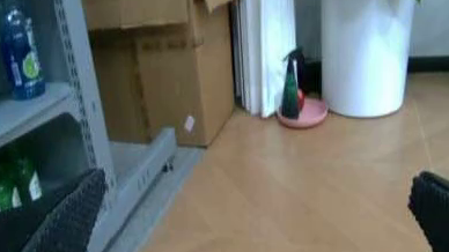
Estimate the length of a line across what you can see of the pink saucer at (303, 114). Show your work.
Physical span ≈ 21.0 cm
Edge pixels: (283, 124), (326, 104)
Span in pixels = √((326 - 283)² + (124 - 104)²) = 47 px
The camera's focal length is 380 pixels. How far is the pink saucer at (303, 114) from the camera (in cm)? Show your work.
Distance from the camera = focal length · physical span / span in pixels = 380 · 21.0 / 47 = 169.8 cm
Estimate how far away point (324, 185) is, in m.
1.191
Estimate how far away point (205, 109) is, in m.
1.450
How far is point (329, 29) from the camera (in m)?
1.528
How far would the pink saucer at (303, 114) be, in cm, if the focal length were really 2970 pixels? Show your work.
Distance from the camera = focal length · physical span / span in pixels = 2970 · 21.0 / 47 = 1327.0 cm
